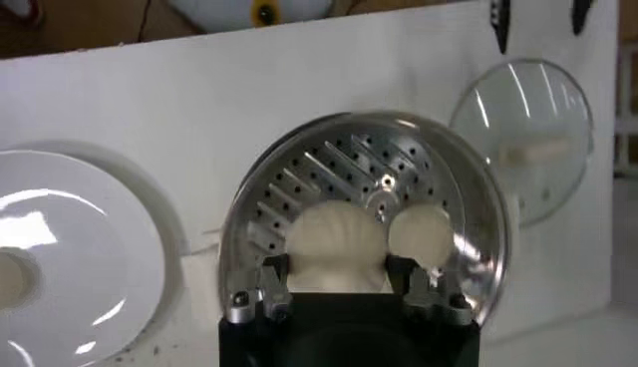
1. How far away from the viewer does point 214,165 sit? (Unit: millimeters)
479mm
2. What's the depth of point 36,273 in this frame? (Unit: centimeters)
46.0cm
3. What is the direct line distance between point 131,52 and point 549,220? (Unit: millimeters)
738mm
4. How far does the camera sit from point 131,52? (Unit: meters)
0.438m
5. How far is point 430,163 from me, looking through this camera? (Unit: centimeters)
37.9cm
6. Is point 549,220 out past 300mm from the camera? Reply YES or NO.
YES
